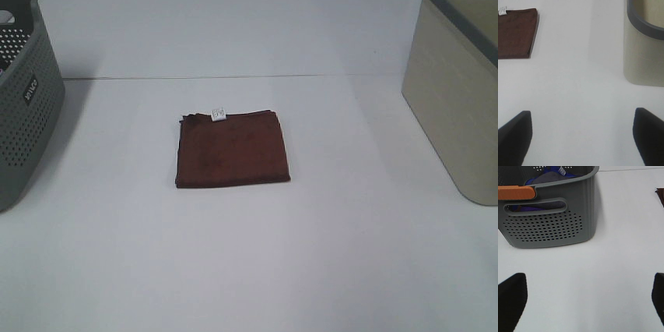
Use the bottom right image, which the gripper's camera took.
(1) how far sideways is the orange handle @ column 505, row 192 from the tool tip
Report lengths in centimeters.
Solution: 14.3 cm to the left
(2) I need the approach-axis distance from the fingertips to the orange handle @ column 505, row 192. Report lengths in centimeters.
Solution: around 21.5 cm
